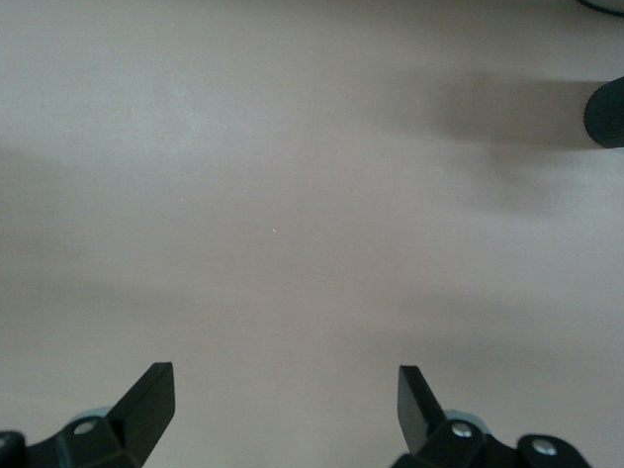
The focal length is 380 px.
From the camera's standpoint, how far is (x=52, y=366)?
62.5cm

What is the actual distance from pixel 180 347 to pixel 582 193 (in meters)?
0.663

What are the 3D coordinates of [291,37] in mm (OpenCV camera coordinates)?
(-30, -284, 551)

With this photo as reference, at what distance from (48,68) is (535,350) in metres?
0.859

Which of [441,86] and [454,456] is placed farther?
[441,86]

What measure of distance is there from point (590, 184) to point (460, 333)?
29.5 centimetres

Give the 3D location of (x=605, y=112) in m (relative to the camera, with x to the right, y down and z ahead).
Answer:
(0.390, -0.162, 0.501)

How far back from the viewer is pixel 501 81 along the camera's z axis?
54.8 cm

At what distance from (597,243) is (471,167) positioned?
227 millimetres

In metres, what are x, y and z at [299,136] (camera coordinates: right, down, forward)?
(-0.019, -0.145, 0.567)

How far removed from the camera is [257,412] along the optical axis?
0.621m

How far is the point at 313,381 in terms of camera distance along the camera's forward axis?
2.006 feet

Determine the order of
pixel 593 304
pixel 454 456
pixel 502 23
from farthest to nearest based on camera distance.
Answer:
pixel 593 304, pixel 502 23, pixel 454 456

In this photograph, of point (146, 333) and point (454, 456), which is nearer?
point (454, 456)

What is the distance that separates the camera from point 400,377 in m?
0.144

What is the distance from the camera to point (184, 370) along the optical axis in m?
0.617

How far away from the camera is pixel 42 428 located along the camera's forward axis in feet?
2.096

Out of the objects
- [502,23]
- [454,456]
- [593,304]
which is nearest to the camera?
[454,456]

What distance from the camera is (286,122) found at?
1.856 ft

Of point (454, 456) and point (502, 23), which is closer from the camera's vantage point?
point (454, 456)

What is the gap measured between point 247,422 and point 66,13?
2.245 ft

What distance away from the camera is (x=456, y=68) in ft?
1.799

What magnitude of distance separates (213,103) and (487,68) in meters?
0.402
